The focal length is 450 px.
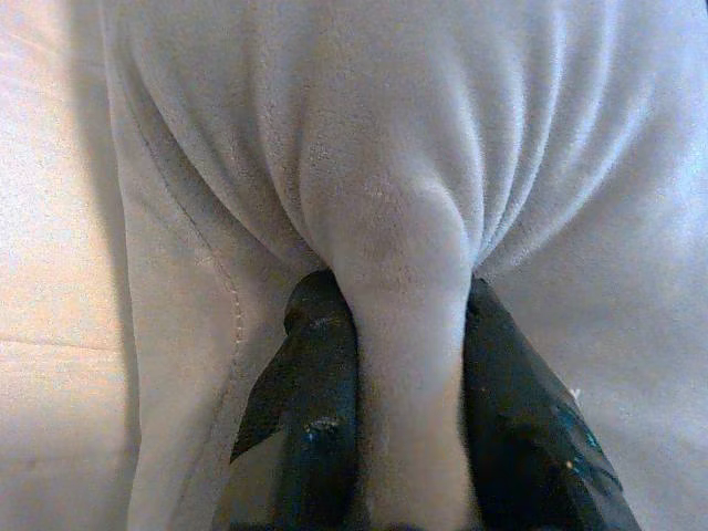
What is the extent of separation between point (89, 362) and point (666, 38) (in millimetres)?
138

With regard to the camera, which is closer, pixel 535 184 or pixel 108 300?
pixel 535 184

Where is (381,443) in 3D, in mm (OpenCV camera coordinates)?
(3, 24, 63)

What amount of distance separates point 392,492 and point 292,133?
57 millimetres

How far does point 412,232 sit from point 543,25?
0.137 ft

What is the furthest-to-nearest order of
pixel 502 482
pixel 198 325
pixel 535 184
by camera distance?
pixel 198 325, pixel 535 184, pixel 502 482

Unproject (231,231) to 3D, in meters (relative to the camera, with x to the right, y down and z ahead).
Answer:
(-0.027, -0.008, 0.098)

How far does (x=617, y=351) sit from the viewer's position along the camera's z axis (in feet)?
0.33

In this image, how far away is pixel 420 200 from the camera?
6.9 cm

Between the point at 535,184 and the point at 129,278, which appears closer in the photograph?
the point at 535,184

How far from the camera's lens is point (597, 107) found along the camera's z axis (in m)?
0.08

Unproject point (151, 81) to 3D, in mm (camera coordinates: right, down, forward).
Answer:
(-39, -35, 84)

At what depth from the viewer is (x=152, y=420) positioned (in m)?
0.10

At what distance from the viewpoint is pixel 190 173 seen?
94 millimetres

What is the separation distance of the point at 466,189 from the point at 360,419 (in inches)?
1.54

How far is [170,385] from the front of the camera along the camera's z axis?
0.10 metres

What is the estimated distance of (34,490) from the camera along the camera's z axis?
3.87 inches

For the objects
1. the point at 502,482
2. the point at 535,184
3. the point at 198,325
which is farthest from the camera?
the point at 198,325

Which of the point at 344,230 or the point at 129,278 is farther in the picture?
the point at 129,278

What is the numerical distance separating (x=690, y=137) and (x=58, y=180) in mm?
150

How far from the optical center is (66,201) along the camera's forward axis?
11.7 cm

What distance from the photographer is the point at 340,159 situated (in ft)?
0.24
